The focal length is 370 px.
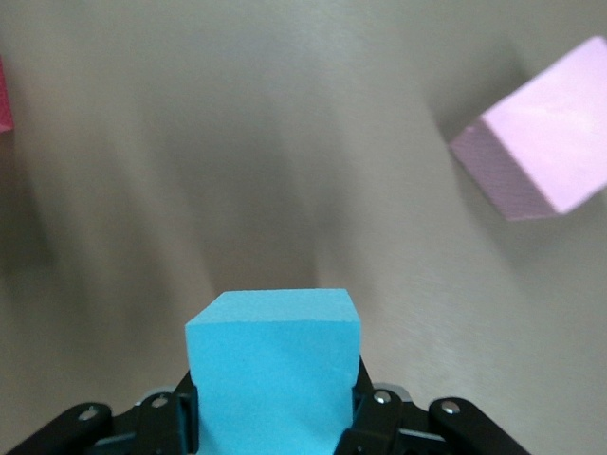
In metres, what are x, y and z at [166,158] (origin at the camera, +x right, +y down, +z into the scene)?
(-0.097, -0.049, 0.254)

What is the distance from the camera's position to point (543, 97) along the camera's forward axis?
0.569 feet

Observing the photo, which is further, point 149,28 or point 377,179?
point 149,28

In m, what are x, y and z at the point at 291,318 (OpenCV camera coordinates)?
(-0.005, 0.029, 0.120)

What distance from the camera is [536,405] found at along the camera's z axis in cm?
22.2

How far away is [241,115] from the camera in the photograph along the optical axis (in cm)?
24.9

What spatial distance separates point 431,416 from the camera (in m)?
0.11

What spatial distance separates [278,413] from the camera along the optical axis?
120 millimetres

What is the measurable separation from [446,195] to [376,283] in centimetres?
7.2

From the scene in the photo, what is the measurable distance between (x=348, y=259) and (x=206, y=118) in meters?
0.14

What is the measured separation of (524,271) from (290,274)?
146 mm

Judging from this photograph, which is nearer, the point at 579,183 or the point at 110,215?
the point at 579,183

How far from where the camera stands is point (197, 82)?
254 mm

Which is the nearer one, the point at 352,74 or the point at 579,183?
the point at 579,183

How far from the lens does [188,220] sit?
0.25m

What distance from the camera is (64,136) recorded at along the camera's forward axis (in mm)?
264

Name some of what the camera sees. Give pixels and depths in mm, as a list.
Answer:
- light blue cube (272, 365): 119 mm

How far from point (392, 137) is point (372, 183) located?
32 millimetres
